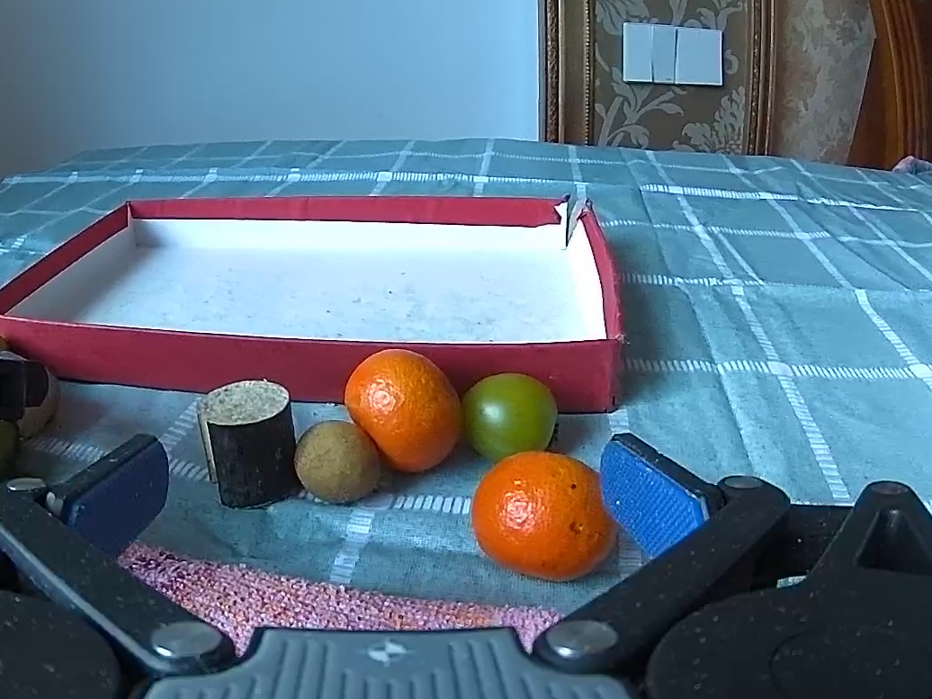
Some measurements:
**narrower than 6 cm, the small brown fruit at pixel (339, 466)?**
Yes

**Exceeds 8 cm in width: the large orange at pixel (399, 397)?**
No

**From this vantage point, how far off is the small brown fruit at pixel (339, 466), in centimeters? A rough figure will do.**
It's about 22 cm away.

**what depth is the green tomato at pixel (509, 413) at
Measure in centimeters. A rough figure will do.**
Its depth is about 23 cm.

